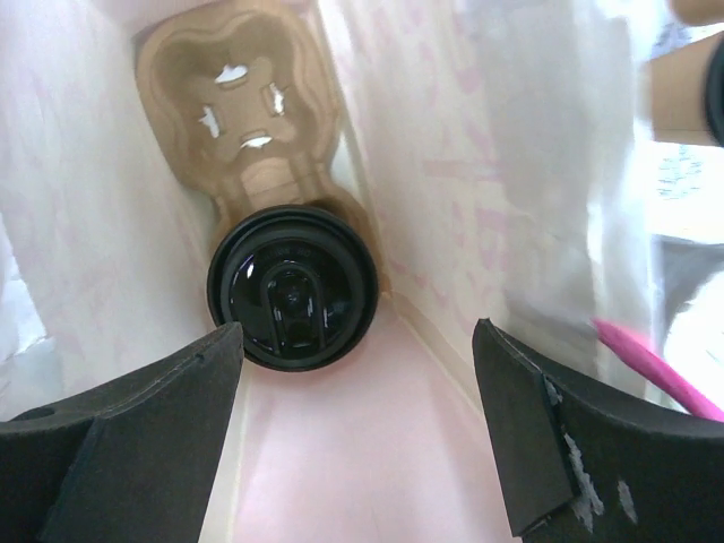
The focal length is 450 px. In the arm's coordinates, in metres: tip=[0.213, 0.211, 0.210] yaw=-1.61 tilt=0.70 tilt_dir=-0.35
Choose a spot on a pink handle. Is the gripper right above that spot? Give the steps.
Pink handle: at (619, 339)
Going straight down, the gripper lands at: (314, 271)
Offset right in the image ~ 0.044 m
Offset up in the image ~ 0.016 m, after correcting for the viewing angle (in raw pixels, the point is below the landing spot)
Image right, in the arm's axes = (cos(yaw), sin(yaw)) = (cos(-1.61), sin(-1.61)) = (-0.039, -0.999)
Image up, in the arm's axes = (-sin(yaw), cos(yaw)) = (0.999, -0.039)
Move = offset right * image right + offset up * image up = 0.044 * (-0.039, -0.999) + 0.016 * (0.999, -0.039) = (0.014, -0.045) m
Goal = tip + move = (0.213, 0.211) + (0.014, -0.045) = (0.227, 0.166) m
Distance to move = sqrt(0.014**2 + (-0.045)**2) = 0.047 m
Lined up (within 0.02 m)? 0.047 >= 0.02, so no
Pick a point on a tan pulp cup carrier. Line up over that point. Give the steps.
Tan pulp cup carrier: at (240, 96)
Going straight down, the gripper lands at: (314, 271)
Offset right in the image ~ -0.036 m
Offset up in the image ~ 0.102 m
Image right, in the arm's axes = (cos(yaw), sin(yaw)) = (cos(-1.61), sin(-1.61)) = (-0.039, -0.999)
Image up, in the arm's axes = (-sin(yaw), cos(yaw)) = (0.999, -0.039)
Move = offset right * image right + offset up * image up = -0.036 * (-0.039, -0.999) + 0.102 * (0.999, -0.039) = (0.103, 0.032) m
Goal = tip + move = (0.213, 0.211) + (0.103, 0.032) = (0.316, 0.243) m
Distance to move = sqrt(0.103**2 + 0.032**2) = 0.108 m
Lined up already (within 0.02 m)? 0.108 >= 0.02, so no
